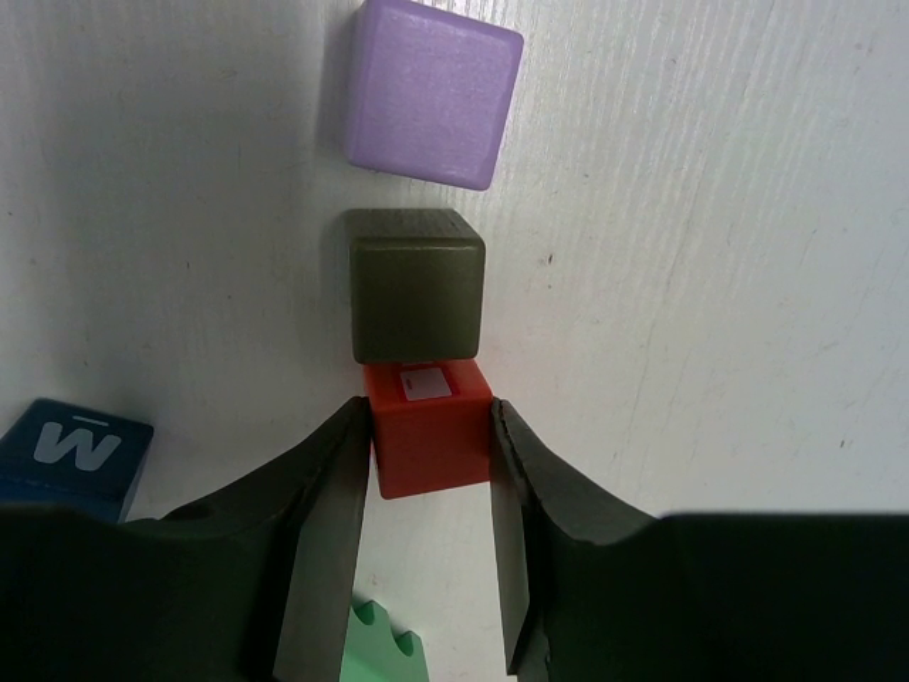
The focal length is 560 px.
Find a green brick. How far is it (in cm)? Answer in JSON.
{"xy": [418, 259], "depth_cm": 11.8}
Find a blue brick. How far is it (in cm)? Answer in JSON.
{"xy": [71, 455], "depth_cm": 13.1}
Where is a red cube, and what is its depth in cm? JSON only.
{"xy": [431, 405], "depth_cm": 13.4}
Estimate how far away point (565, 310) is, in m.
0.166
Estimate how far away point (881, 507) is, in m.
0.249
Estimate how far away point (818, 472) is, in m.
0.227
